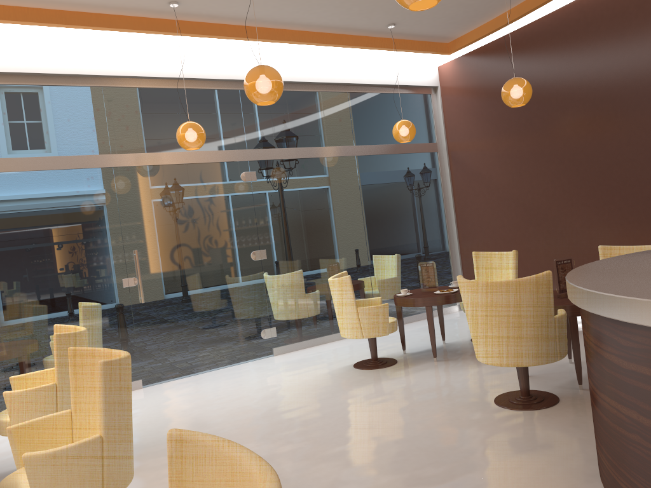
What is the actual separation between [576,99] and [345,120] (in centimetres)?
296

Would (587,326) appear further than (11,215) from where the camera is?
No

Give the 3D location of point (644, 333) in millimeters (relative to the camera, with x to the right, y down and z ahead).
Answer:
(1202, 338, 2121)

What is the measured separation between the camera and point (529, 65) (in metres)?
7.26

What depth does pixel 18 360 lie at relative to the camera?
5726 millimetres

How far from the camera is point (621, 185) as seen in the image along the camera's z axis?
6310 millimetres

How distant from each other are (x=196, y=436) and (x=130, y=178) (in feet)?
17.8

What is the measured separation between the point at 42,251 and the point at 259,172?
2675mm

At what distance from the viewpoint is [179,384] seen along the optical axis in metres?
6.31

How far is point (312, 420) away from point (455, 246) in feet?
16.4

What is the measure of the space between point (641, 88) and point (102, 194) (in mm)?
5897

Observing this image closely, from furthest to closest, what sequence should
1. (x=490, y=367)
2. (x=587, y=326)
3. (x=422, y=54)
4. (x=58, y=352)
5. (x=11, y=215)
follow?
1. (x=422, y=54)
2. (x=11, y=215)
3. (x=490, y=367)
4. (x=58, y=352)
5. (x=587, y=326)

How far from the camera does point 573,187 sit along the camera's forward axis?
6.90 metres

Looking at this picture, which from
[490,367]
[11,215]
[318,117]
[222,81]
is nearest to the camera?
[490,367]

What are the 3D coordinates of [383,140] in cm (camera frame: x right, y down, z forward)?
(85, -151, 822)

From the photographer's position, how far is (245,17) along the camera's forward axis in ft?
20.9

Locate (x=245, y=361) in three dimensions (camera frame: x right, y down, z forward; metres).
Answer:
(-0.99, 1.45, 6.97)

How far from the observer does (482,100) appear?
8.03 metres

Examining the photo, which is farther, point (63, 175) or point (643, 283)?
point (63, 175)

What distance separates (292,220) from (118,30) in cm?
299

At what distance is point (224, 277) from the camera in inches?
271

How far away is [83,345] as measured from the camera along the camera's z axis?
418 cm

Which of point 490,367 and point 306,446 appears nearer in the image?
point 306,446
